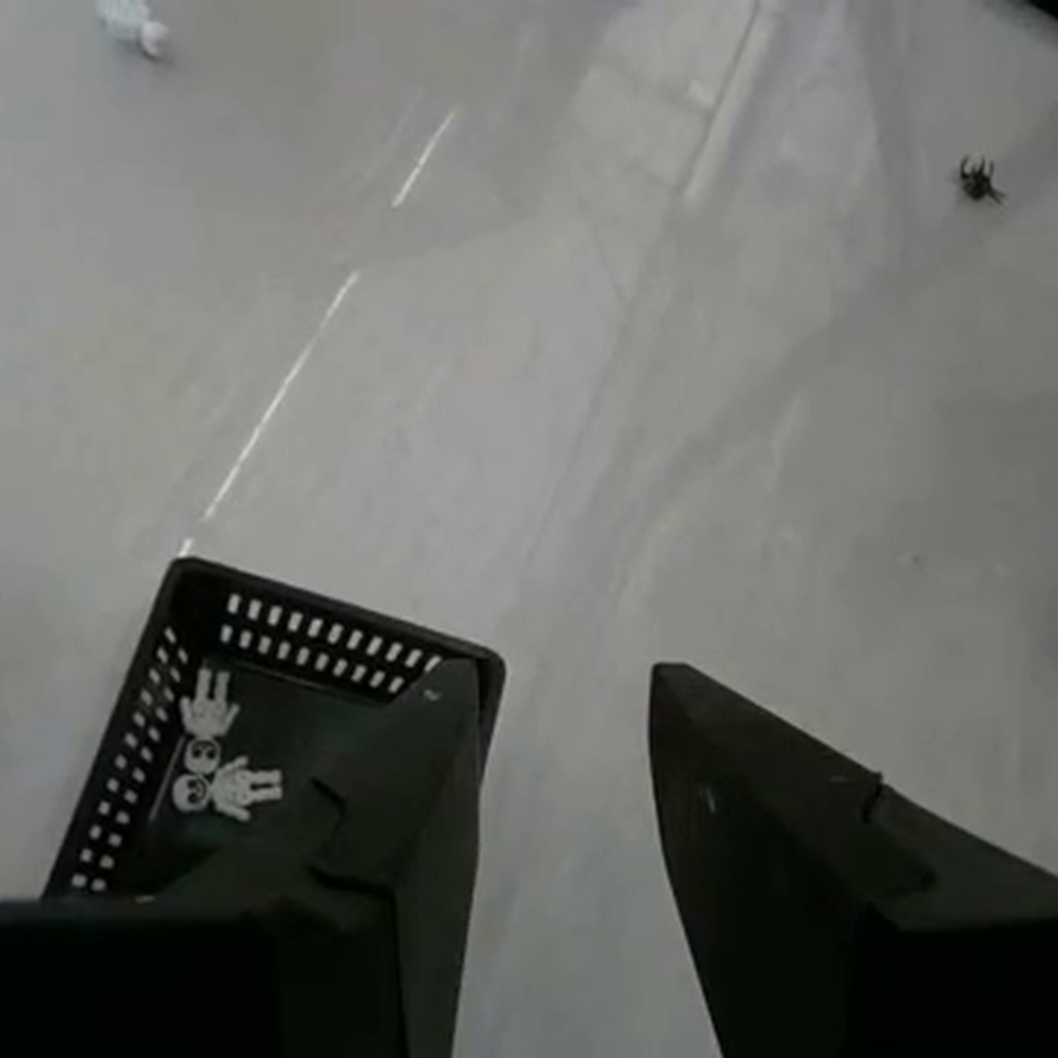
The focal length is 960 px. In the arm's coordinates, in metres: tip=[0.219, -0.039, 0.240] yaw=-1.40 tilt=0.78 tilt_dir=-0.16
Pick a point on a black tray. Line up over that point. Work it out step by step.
Black tray: pixel (318, 659)
Where the gripper would land: (292, 849)
Gap right in the image ≈ 0.003 m
Gap up in the image ≈ 0.062 m
Image right, in the arm's axes = (cos(yaw), sin(yaw)) = (cos(-1.40), sin(-1.40)) = (0.170, -0.985)
Image up, in the arm's axes = (-sin(yaw), cos(yaw)) = (0.985, 0.170)
Move = gap right * image right + gap up * image up = 0.003 * (0.170, -0.985) + 0.062 * (0.985, 0.170) = (0.062, 0.008) m
Goal = tip + move = (0.219, -0.039) + (0.062, 0.008) = (0.281, -0.031) m
Distance to move = sqrt(0.062^2 + 0.008^2) = 0.063 m
Lined up before the move (within 0.02 m)? 0.063 >= 0.02, so no
